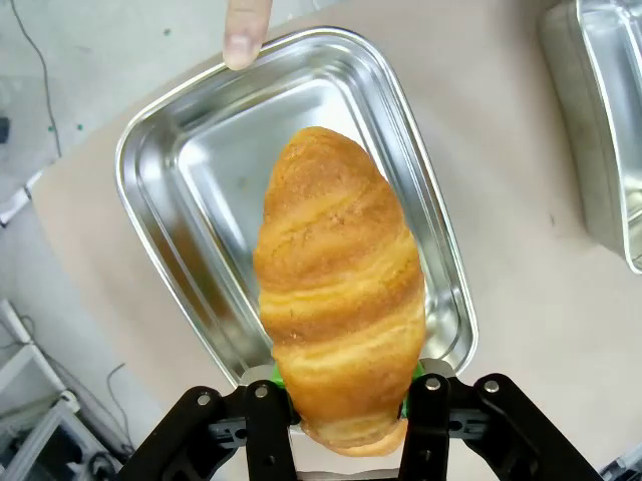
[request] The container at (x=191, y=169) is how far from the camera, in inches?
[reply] Approx. 7.6in.
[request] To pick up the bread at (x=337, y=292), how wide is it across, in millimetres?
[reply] Approx. 51mm.
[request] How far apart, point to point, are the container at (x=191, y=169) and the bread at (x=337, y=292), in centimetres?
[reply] Approx. 13.3cm.
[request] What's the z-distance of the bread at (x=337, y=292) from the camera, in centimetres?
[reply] Approx. 9.9cm.
